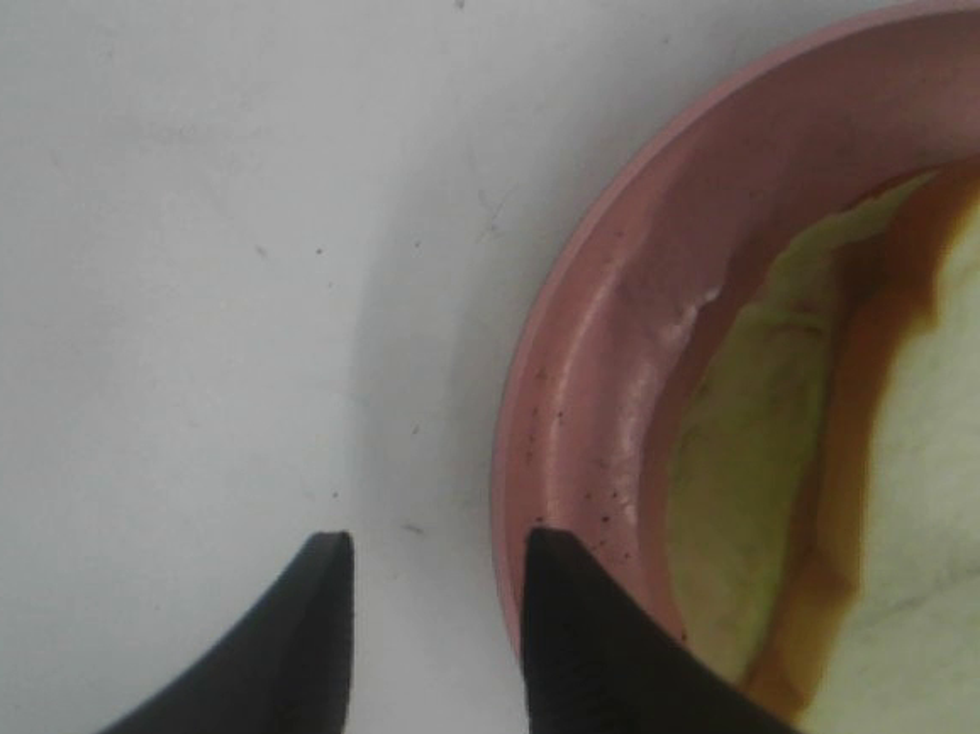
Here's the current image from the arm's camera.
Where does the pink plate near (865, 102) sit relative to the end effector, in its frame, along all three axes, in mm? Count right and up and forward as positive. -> [+99, +60, +101]
